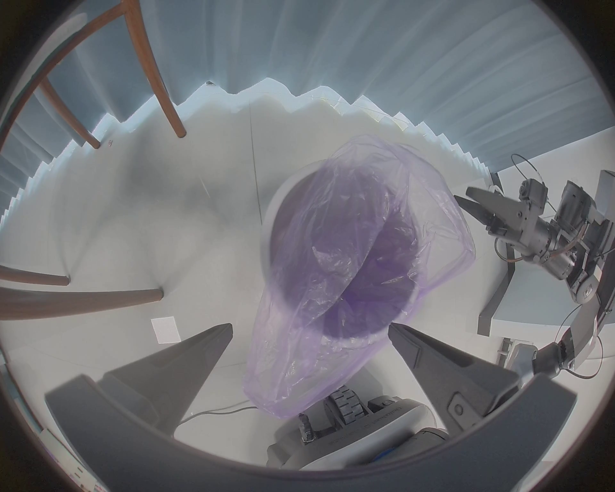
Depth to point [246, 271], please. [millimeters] Approximately 365 mm
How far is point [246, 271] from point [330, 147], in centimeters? Approximately 44.5 cm
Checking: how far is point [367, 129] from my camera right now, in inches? Approximately 21.4 in
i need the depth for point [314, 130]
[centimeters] Approximately 46.6 cm
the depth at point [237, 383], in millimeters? Approximately 326 mm
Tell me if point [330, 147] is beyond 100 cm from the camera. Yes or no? No
